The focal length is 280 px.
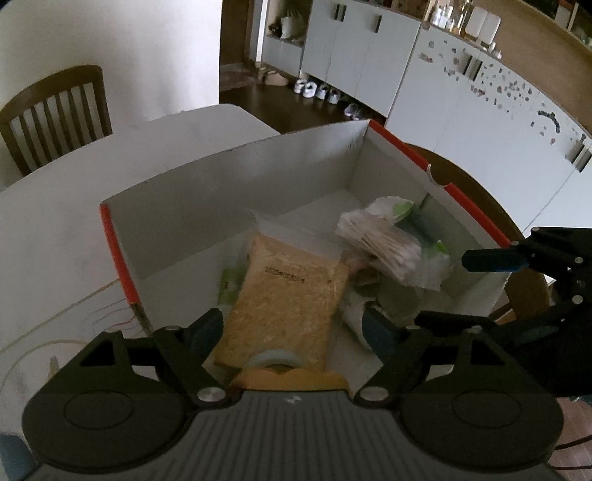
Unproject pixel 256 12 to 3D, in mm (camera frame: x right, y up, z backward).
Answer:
(-364, 2394, -2049)

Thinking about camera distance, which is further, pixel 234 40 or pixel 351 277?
pixel 234 40

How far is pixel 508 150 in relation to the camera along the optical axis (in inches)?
47.06

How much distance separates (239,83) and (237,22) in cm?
80.6

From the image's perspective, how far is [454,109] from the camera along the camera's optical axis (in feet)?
4.436

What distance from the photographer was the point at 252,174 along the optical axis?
24.6 centimetres

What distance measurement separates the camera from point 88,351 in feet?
0.224

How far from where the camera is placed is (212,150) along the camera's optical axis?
1.256 feet

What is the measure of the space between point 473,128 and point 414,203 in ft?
5.200

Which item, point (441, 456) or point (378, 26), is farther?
point (378, 26)

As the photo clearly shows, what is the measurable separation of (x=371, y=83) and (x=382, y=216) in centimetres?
195.1

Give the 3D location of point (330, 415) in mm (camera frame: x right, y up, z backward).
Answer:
(8, -37, -52)

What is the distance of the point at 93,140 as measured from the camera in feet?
2.677

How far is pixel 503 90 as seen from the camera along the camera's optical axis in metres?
1.031

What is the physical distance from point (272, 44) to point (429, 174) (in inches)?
111.76

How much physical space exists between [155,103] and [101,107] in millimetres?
284

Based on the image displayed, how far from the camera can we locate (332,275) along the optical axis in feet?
0.692

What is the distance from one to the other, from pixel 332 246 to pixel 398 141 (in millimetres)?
140

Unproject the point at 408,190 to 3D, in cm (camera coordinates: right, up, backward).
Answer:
(12.6, 6.1, -27.8)

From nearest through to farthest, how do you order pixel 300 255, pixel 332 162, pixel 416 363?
pixel 416 363 → pixel 300 255 → pixel 332 162

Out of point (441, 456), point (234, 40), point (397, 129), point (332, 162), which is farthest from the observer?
point (234, 40)

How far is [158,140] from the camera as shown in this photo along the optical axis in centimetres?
38.2

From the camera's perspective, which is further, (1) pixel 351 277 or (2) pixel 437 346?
(1) pixel 351 277
